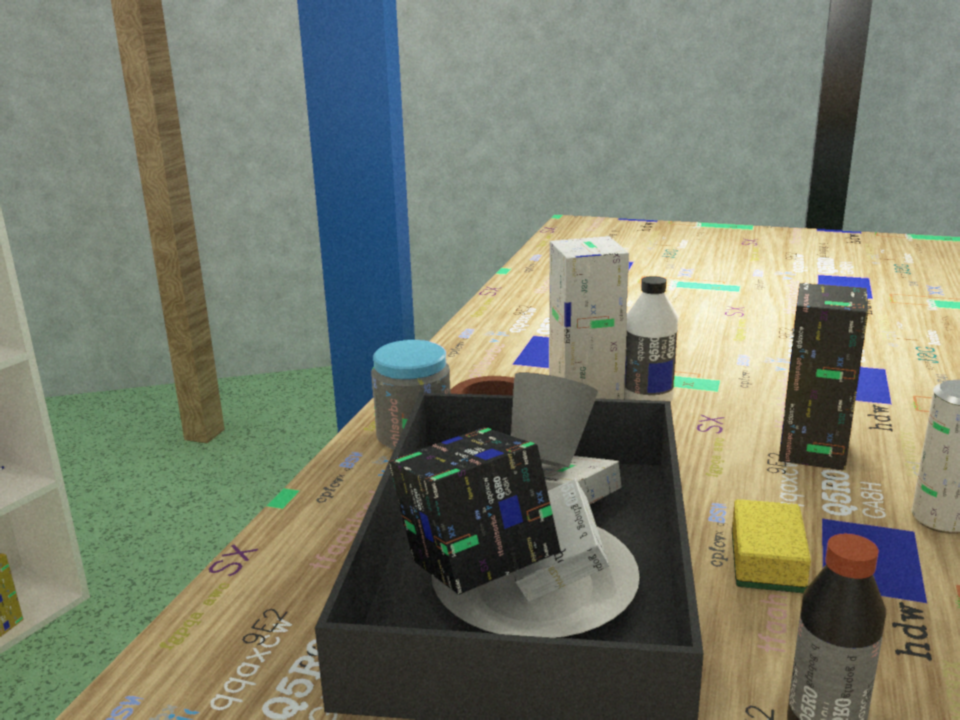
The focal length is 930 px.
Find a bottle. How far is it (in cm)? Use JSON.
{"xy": [838, 635], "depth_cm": 58.8}
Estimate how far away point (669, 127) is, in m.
3.470
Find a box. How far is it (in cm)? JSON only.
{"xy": [475, 508], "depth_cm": 69.3}
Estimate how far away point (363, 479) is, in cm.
96.8
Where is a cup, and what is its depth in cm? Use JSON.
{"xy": [551, 414], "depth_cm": 85.4}
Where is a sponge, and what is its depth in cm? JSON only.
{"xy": [770, 546], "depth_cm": 78.1}
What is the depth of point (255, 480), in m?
2.750
